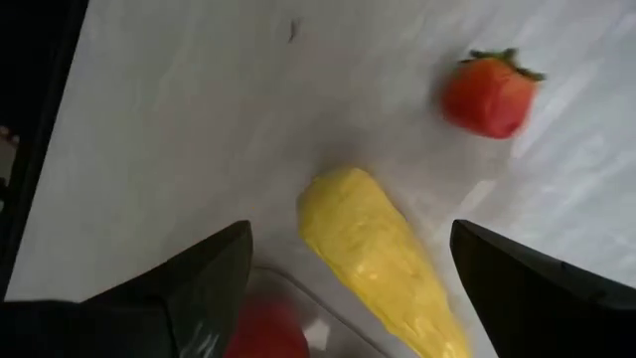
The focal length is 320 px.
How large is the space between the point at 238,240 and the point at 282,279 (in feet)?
0.33

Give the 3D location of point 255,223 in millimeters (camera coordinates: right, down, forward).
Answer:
(-35, 22, 176)

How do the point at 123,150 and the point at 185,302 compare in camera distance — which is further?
the point at 123,150

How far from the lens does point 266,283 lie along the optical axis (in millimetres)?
188

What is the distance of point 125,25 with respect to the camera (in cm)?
15.6

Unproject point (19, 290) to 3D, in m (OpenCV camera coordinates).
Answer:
(-0.222, 0.080, 0.235)

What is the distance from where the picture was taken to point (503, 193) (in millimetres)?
146

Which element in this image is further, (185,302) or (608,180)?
(608,180)

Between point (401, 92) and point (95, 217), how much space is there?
194 millimetres

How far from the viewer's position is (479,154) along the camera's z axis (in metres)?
0.14

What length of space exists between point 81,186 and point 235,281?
159 mm

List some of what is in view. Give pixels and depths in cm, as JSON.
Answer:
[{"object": "small red pepper", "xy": [489, 94], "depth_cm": 11.1}]

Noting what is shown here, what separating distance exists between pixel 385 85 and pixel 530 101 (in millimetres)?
56

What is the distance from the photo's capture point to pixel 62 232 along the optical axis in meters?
0.21

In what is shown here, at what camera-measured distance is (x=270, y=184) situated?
6.58 inches

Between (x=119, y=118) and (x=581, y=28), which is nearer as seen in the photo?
(x=581, y=28)

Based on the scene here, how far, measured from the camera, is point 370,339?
186mm

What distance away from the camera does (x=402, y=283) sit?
0.13m
